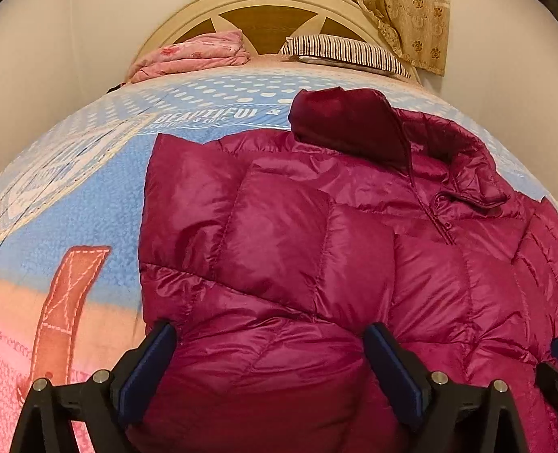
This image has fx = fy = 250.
What distance is there between the wide bed at (64, 203) and the folded pink floral quilt at (194, 54)?
1: 1.001 m 2: 1.407 m

1

What distance is there between the brown-and-white striped pillow at (347, 52) and pixel (73, 290)?
1: 0.517 m 2: 1.294 m 3: 0.326 m 4: 0.818 m

2

What distance is there between pixel (170, 174) and pixel (380, 73)?
1: 0.666 m 2: 1.258 m

2

What distance is there between pixel (233, 259) and pixel (171, 120)?
1: 0.182 m 2: 0.337 m 3: 0.625 m

2

What distance is there between pixel (243, 214) and pixel (208, 371)?
1: 0.038 m 2: 0.020 m 3: 0.135 m 4: 0.072 m

4

